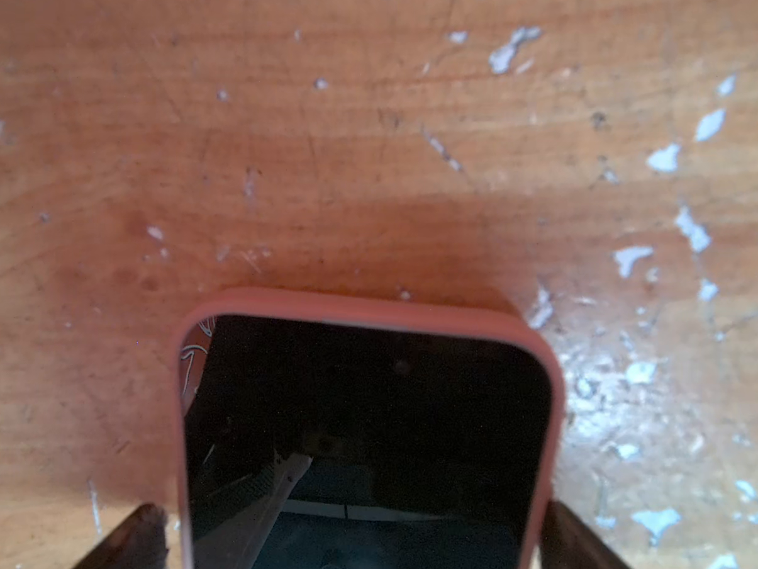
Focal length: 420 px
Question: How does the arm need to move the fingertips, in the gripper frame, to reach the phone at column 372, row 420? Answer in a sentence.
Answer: Head 0.2 inches right, 1.1 inches up and 0.1 inches forward.

